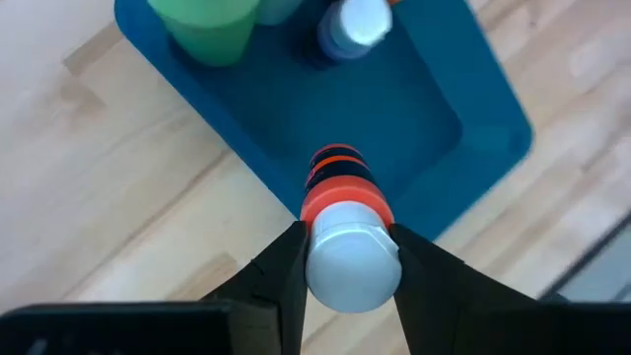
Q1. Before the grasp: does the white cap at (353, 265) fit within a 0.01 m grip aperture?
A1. no

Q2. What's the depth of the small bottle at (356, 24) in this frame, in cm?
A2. about 16 cm

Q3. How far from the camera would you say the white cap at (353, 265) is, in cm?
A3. about 9 cm

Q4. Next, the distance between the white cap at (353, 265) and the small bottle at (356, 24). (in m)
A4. about 0.13 m

